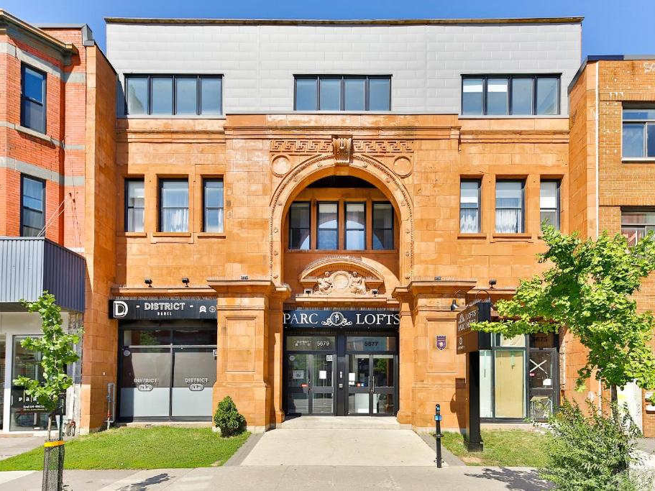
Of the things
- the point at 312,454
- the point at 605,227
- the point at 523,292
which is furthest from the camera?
the point at 605,227

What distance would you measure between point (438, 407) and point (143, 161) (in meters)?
13.8

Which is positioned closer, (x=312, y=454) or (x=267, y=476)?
(x=267, y=476)

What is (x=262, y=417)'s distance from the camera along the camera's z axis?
18439 mm

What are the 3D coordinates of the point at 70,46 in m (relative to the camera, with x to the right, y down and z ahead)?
(-8.37, -6.50, 18.78)

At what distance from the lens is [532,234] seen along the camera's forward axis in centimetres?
2009

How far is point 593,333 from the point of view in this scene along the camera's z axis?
9.88 m

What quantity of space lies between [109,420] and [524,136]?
17.4 metres

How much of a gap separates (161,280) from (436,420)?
11.4 metres

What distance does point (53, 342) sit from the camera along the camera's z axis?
35.0 ft

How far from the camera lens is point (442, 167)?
65.1 ft

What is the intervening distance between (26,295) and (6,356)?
3.40 m

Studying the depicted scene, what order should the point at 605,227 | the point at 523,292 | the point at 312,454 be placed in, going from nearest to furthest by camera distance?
1. the point at 523,292
2. the point at 312,454
3. the point at 605,227

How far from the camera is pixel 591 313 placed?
9838 mm

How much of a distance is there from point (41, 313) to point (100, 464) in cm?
534

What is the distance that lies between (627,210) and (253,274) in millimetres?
12701

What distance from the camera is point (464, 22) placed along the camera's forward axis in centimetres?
2078

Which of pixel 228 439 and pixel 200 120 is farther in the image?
pixel 200 120

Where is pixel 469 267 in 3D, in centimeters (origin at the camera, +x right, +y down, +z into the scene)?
(507, 79, 2010)

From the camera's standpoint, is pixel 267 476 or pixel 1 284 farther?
pixel 1 284

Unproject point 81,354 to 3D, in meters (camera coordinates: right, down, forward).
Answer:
(-7.76, 3.45, 18.17)

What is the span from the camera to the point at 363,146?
2014 centimetres

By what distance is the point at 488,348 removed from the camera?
14471 millimetres
